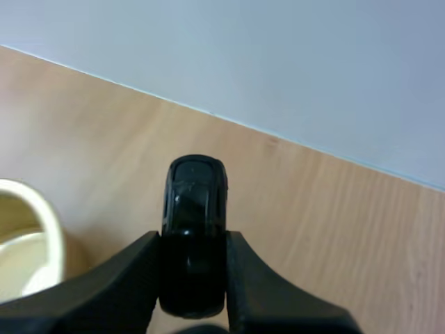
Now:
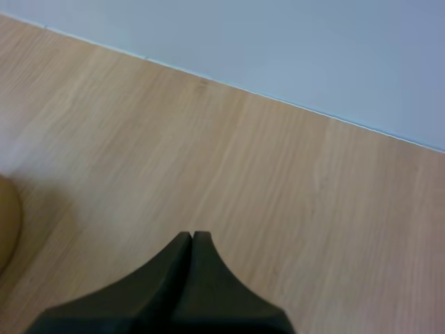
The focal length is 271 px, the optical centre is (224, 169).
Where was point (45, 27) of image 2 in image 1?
[116, 82]
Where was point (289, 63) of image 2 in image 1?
[379, 131]
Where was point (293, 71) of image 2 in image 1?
[382, 138]
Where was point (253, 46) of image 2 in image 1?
[337, 112]
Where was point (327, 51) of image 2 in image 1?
[432, 123]
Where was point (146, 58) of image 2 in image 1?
[212, 113]
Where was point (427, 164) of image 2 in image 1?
out of view
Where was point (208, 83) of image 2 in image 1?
[278, 141]
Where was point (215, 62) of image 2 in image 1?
[289, 122]
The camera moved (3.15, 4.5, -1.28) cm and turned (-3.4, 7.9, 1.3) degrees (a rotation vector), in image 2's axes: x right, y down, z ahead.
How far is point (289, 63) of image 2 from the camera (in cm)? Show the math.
Match in image 1: (379, 131)
Lens distortion: small
With the camera's turn undone = (379, 131) rotated by (3.4, -7.9, -1.3) degrees = (333, 115)
Disparity in y = 115 - 63 = 52 px
Pixels from centre = 115 - 169 = -54 px
Depth = (focal length · move down - pixels from centre · move ahead) / disparity = (271 · 4.5 - (-54) · (-1.28)) / 52 = (1219.5 - 69.12) / 52 = 1150.38 / 52 = 22.1 cm
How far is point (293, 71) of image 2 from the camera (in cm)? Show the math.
Match in image 1: (382, 138)
Lens distortion: small
With the camera's turn undone = (382, 138) rotated by (3.4, -7.9, -1.3) degrees = (336, 121)
Disparity in y = 121 - 71 = 50 px
Pixels from centre = 121 - 169 = -48 px
Depth = (focal length · move down - pixels from centre · move ahead) / disparity = (271 · 4.5 - (-48) · (-1.28)) / 50 = (1219.5 - 61.44) / 50 = 1158.06 / 50 = 23.2 cm
